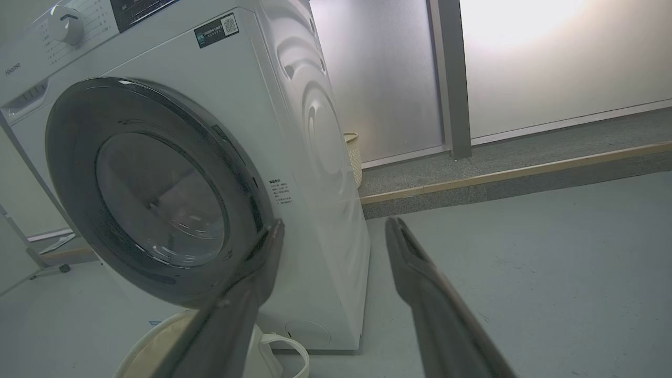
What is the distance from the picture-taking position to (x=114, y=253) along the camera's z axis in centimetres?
58.5

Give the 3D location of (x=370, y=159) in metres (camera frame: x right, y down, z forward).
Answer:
(0.209, -0.160, 1.428)

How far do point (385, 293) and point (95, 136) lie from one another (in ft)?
2.676

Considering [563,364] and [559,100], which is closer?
[563,364]

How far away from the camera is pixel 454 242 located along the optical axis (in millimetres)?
922

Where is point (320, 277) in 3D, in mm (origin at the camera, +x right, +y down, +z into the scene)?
(-25, 185, 533)

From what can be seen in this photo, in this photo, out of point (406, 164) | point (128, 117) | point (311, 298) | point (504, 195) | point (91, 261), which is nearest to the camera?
point (128, 117)

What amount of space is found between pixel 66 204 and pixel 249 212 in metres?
0.428

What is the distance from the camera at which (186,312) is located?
636mm

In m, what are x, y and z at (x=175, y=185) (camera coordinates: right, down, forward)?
(-0.337, -0.007, 0.549)

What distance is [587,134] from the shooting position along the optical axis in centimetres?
111.4

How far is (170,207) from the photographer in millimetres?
584

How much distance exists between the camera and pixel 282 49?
0.458 m

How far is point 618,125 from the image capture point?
1105 millimetres

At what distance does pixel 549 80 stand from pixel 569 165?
44.2cm

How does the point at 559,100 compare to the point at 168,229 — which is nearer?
the point at 168,229

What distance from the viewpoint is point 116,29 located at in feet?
1.286

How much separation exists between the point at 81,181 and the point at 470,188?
125.1cm

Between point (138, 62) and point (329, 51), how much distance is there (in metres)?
0.965

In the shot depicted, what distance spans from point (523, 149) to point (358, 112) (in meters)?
0.792

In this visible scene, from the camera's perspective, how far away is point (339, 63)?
1.231 m

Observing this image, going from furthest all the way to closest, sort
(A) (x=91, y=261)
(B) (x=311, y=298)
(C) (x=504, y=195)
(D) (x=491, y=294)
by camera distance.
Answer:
(A) (x=91, y=261) > (C) (x=504, y=195) > (D) (x=491, y=294) > (B) (x=311, y=298)

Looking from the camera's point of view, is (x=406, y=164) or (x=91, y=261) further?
(x=91, y=261)
